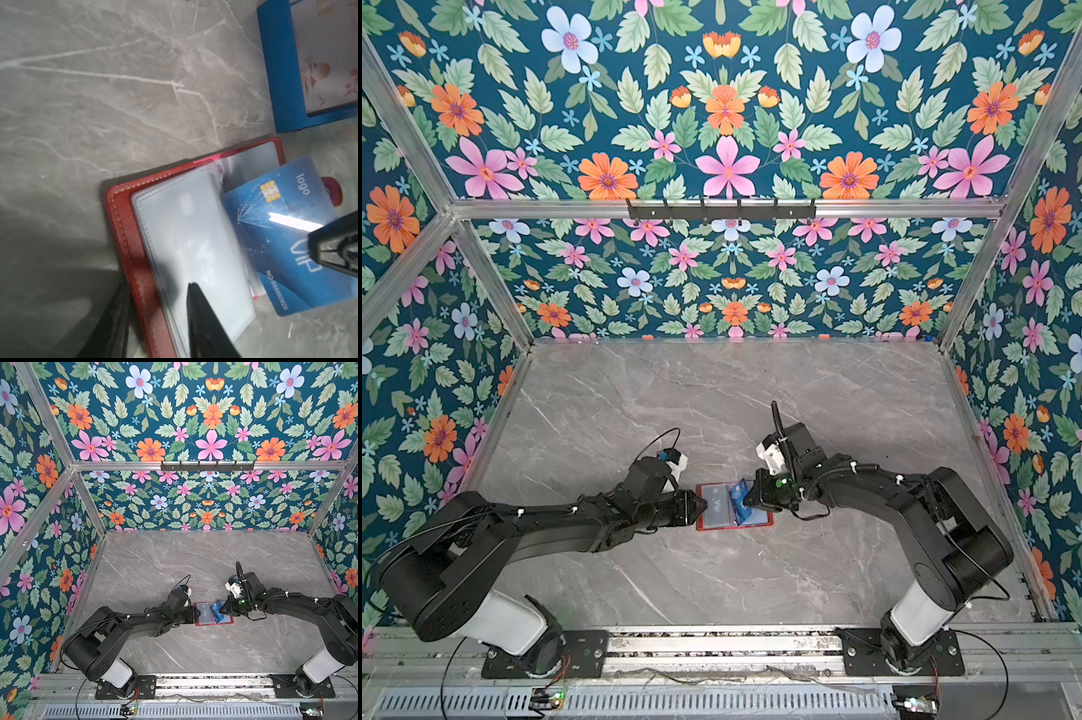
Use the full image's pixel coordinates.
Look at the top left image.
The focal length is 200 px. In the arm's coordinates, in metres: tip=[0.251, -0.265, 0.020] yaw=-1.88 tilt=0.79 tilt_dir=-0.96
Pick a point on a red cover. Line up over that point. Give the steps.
Red cover: pixel (123, 222)
Where the gripper would land: (150, 290)
Error right in the image ≈ -0.014 m
Error up in the image ≈ 0.031 m
Image right, in the arm's axes = (cos(yaw), sin(yaw)) = (cos(-1.88), sin(-1.88)) = (-0.304, -0.953)
Image up, in the arm's axes = (-sin(yaw), cos(yaw)) = (0.953, -0.304)
Move = error right * image right + error up * image up = -0.014 * (-0.304, -0.953) + 0.031 * (0.953, -0.304) = (0.034, 0.004) m
Goal = tip + move = (0.251, -0.265) + (0.034, 0.004) = (0.285, -0.261) m
Length of the move = sqrt(0.034^2 + 0.004^2) = 0.034 m
Lined up before moving (within 0.02 m)? 0.034 >= 0.02, so no
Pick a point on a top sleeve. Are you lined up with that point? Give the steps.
Top sleeve: pixel (188, 235)
Where the gripper would land: (150, 290)
Error right in the image ≈ 0.024 m
Error up in the image ≈ 0.023 m
Image right, in the arm's axes = (cos(yaw), sin(yaw)) = (cos(-1.88), sin(-1.88)) = (-0.304, -0.953)
Image up, in the arm's axes = (-sin(yaw), cos(yaw)) = (0.953, -0.304)
Move = error right * image right + error up * image up = 0.024 * (-0.304, -0.953) + 0.023 * (0.953, -0.304) = (0.015, -0.030) m
Goal = tip + move = (0.251, -0.265) + (0.015, -0.030) = (0.266, -0.295) m
Length of the move = sqrt(0.015^2 + (-0.030)^2) = 0.034 m
Lined up (within 0.02 m)? 0.034 >= 0.02, so no
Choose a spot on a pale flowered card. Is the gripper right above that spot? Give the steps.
Pale flowered card: pixel (340, 56)
Where the gripper would land: (150, 290)
Error right in the image ≈ 0.148 m
Error up in the image ≈ 0.150 m
Image right, in the arm's axes = (cos(yaw), sin(yaw)) = (cos(-1.88), sin(-1.88)) = (-0.304, -0.953)
Image up, in the arm's axes = (-sin(yaw), cos(yaw)) = (0.953, -0.304)
Move = error right * image right + error up * image up = 0.148 * (-0.304, -0.953) + 0.150 * (0.953, -0.304) = (0.098, -0.187) m
Goal = tip + move = (0.251, -0.265) + (0.098, -0.187) = (0.349, -0.452) m
Length of the move = sqrt(0.098^2 + (-0.187)^2) = 0.211 m
Lined up (within 0.02 m)? 0.211 >= 0.02, so no
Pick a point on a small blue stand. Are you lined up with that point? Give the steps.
Small blue stand: pixel (284, 77)
Where the gripper would land: (150, 290)
Error right in the image ≈ 0.125 m
Error up in the image ≈ 0.144 m
Image right, in the arm's axes = (cos(yaw), sin(yaw)) = (cos(-1.88), sin(-1.88)) = (-0.304, -0.953)
Image up, in the arm's axes = (-sin(yaw), cos(yaw)) = (0.953, -0.304)
Move = error right * image right + error up * image up = 0.125 * (-0.304, -0.953) + 0.144 * (0.953, -0.304) = (0.099, -0.163) m
Goal = tip + move = (0.251, -0.265) + (0.099, -0.163) = (0.350, -0.428) m
Length of the move = sqrt(0.099^2 + (-0.163)^2) = 0.191 m
Lined up (within 0.02 m)? 0.191 >= 0.02, so no
